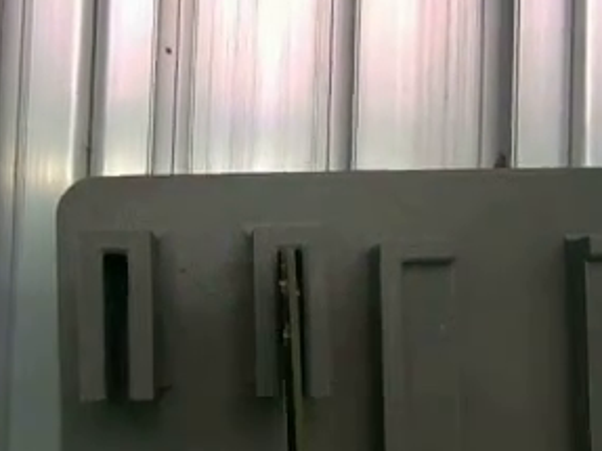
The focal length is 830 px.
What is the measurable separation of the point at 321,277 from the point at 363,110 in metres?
0.049

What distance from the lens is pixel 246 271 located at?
193 millimetres

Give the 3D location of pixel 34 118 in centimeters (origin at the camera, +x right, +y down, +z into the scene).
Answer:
(-6.5, -2.6, 20.1)

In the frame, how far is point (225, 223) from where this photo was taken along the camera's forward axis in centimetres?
19.3

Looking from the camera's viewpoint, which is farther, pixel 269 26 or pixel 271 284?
pixel 269 26

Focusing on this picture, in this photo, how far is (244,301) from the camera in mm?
192

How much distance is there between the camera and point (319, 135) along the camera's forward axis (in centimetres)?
20.7

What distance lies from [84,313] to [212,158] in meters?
0.050

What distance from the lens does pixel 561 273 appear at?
0.656 ft

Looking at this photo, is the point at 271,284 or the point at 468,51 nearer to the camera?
the point at 271,284

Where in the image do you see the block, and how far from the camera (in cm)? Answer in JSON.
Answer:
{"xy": [269, 328], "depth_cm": 18.6}

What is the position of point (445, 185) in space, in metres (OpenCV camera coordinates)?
(0.034, -0.009, 0.199)

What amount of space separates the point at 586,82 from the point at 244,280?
0.100 metres

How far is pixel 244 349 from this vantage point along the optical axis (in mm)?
192

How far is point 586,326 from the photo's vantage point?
19.4 cm

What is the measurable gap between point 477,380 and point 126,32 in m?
0.119

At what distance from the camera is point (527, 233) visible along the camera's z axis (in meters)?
0.200
